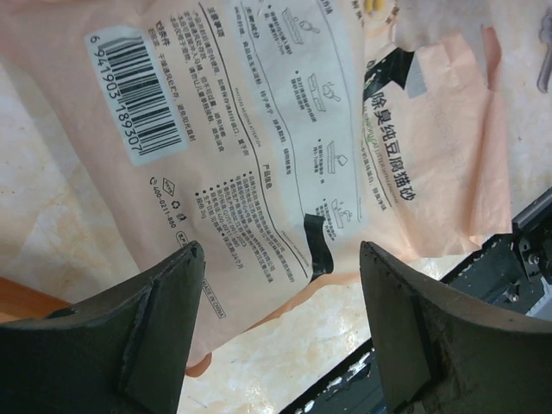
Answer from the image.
> between the point at (374, 89) and the point at (160, 44) which is further from camera
Answer in JSON.
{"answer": "point at (374, 89)"}
> What distance separates the point at (235, 236) from the camera in inches? Answer in JSON.
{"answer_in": 8.1}
> Say the depth of the point at (397, 370). Answer in inches. Answer in JSON.
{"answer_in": 4.0}
> closest to cam between the point at (172, 221) and the point at (457, 376)? Answer in JSON.
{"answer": "point at (457, 376)"}
> How far is the point at (316, 185) from me, looking through this camera in inches? Answer in JSON.
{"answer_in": 9.2}
> how far away is the point at (160, 44) from the point at (316, 185)
Answer in inches. Answer in JSON.
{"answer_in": 5.0}
